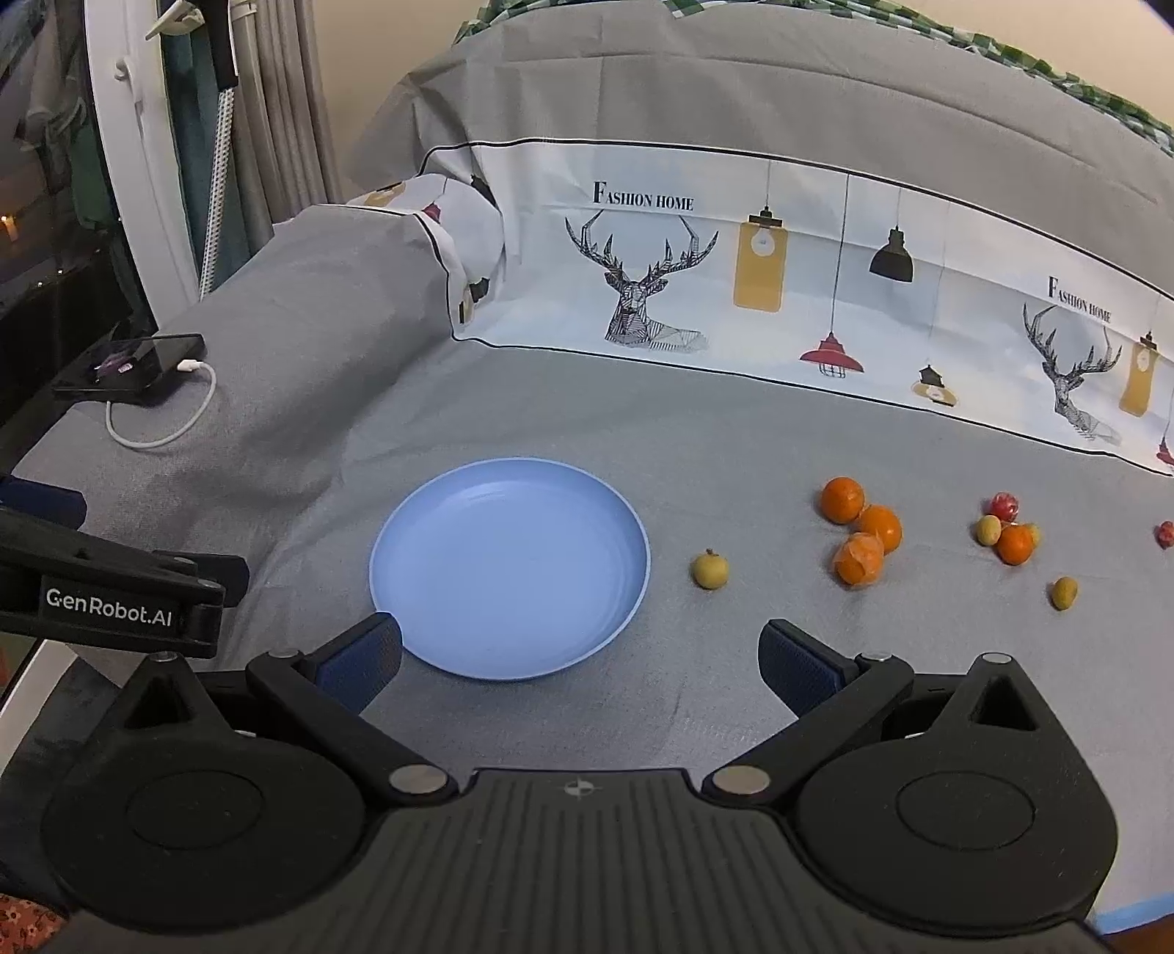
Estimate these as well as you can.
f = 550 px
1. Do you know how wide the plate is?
0.198 m.
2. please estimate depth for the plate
0.397 m.
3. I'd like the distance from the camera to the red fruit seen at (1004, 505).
0.402 m.
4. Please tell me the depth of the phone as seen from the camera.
0.305 m.
